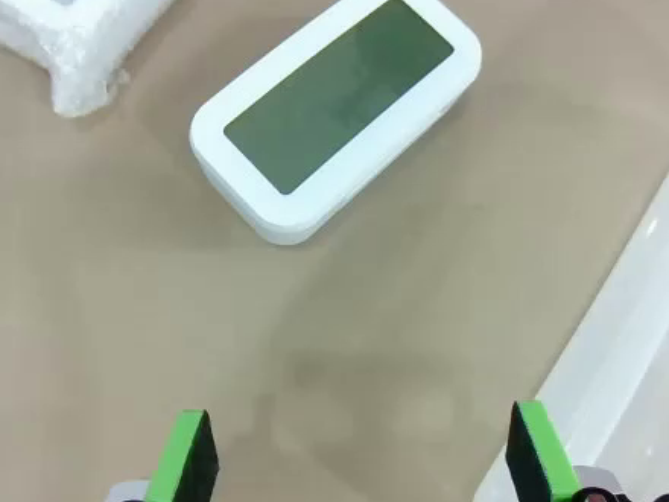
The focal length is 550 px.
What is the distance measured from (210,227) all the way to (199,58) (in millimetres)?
93

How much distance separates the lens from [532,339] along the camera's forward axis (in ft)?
0.902

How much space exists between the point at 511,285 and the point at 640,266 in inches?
2.70

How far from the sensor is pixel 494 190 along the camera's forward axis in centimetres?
28.6

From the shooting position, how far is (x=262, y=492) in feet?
0.812

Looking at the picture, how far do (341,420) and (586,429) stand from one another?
120 mm

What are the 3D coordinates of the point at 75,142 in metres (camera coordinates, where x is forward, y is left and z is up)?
(0.264, 0.135, 0.057)

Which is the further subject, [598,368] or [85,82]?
[85,82]

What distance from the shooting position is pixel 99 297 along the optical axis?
0.253 meters

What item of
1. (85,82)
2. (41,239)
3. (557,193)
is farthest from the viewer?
(557,193)

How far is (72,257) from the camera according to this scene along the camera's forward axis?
0.255 meters

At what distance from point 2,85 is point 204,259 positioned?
15.8 centimetres

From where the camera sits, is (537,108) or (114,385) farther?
(537,108)

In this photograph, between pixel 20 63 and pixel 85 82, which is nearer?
pixel 85 82

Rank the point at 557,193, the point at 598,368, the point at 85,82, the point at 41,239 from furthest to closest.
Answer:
1. the point at 557,193
2. the point at 41,239
3. the point at 85,82
4. the point at 598,368

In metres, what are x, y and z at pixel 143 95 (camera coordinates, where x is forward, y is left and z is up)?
(0.272, 0.101, 0.082)

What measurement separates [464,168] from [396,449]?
0.489 ft

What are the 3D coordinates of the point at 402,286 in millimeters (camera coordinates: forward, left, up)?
(272, -33, -18)

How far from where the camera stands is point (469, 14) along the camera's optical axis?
0.996 feet

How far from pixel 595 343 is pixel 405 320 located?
93mm

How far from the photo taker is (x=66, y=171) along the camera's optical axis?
0.856 feet

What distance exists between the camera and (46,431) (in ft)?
0.785

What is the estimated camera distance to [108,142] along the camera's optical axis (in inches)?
10.47
